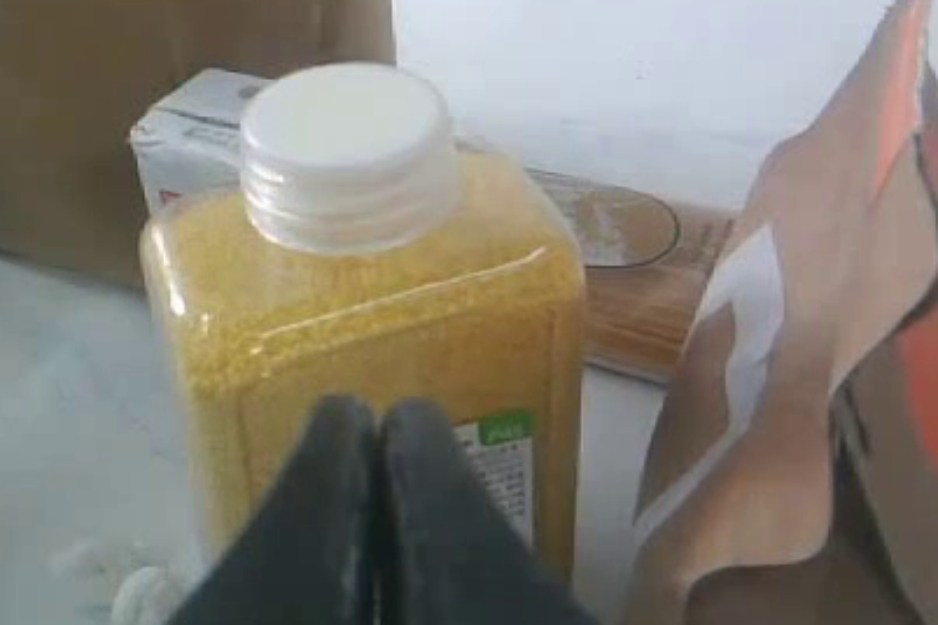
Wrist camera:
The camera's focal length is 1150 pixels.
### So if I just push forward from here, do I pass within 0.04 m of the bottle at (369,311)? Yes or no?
Yes.

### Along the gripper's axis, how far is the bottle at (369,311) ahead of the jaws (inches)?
3.5 in.

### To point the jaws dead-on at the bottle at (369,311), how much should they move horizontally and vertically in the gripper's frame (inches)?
0.1 in to the right; 1.0 in down.

